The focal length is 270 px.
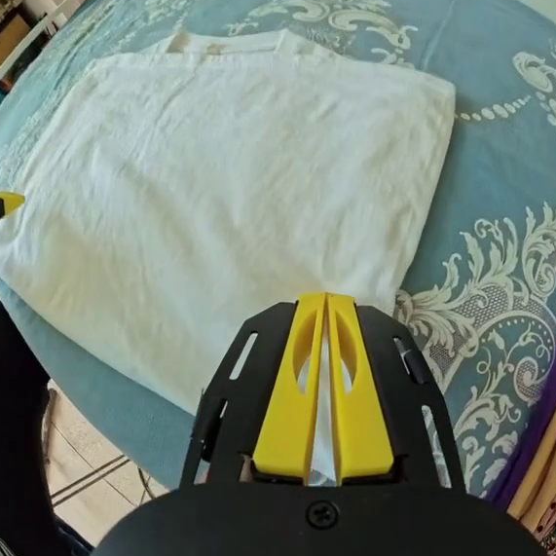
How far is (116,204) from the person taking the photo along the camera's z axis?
33.3 cm

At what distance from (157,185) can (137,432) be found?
293 mm

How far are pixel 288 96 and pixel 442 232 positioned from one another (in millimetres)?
252

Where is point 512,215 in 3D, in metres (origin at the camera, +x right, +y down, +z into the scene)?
(0.263, -0.080, 0.234)

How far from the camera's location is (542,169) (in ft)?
0.77

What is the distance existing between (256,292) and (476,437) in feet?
0.90

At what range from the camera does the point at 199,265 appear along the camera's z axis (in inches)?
11.15

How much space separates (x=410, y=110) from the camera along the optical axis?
26.8 cm

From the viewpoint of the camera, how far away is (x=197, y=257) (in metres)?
0.29

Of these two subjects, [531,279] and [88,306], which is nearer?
[531,279]

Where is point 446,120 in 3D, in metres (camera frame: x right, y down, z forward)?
(0.191, -0.197, 0.259)

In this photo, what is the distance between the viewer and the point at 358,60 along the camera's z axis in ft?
1.01

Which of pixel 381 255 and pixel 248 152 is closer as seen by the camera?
pixel 381 255

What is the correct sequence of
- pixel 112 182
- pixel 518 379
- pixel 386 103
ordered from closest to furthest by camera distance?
pixel 518 379 → pixel 386 103 → pixel 112 182

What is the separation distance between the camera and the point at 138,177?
13.19 inches

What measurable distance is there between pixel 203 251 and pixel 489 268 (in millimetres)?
303

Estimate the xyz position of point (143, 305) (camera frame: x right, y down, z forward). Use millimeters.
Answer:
(-149, 27, 285)

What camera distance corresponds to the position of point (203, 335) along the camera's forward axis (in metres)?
0.27

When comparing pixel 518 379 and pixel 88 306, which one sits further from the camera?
pixel 88 306

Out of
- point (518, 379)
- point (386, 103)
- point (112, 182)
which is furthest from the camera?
point (112, 182)

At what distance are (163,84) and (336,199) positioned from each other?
0.37 metres

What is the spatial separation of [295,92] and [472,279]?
0.31 meters

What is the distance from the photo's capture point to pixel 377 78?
29.1cm
